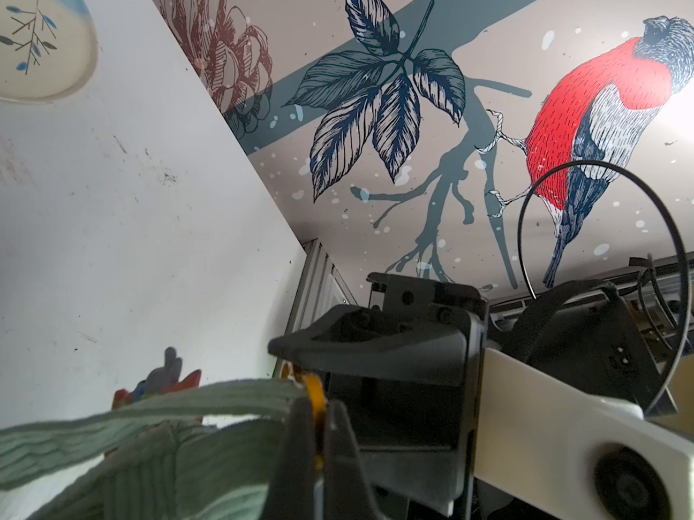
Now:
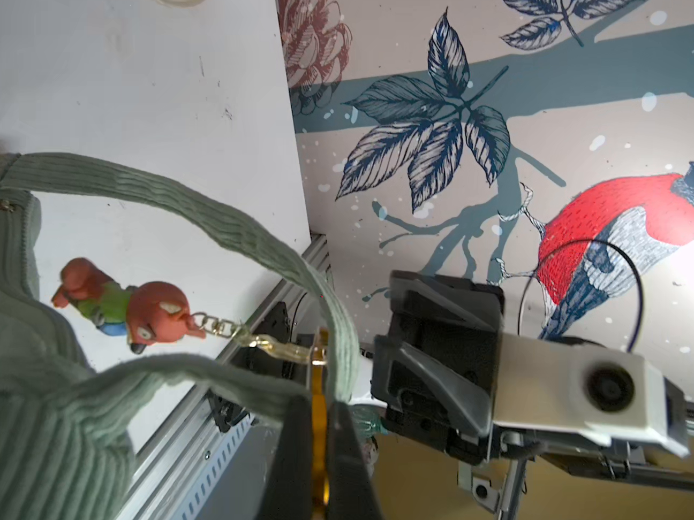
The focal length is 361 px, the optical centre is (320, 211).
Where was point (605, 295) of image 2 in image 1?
[605, 181]
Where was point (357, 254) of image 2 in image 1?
[355, 243]
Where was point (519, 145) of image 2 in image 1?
[472, 74]
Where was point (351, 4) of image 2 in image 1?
[252, 3]
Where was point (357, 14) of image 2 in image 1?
[263, 10]
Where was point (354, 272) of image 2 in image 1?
[359, 260]
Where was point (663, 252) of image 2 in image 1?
[647, 118]
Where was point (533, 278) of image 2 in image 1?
[531, 195]
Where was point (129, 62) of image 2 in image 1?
[35, 184]
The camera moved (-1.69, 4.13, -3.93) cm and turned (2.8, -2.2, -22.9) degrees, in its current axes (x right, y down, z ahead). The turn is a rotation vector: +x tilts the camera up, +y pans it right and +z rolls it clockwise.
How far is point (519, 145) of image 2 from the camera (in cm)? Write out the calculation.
In image 1: (472, 74)
Lens distortion: small, but non-square pixels can throw off triangulation
Depth by eye: about 60.6 cm
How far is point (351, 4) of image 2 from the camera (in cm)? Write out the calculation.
In image 1: (252, 3)
Lens distortion: small, but non-square pixels can throw off triangulation
Depth by eye: about 63.0 cm
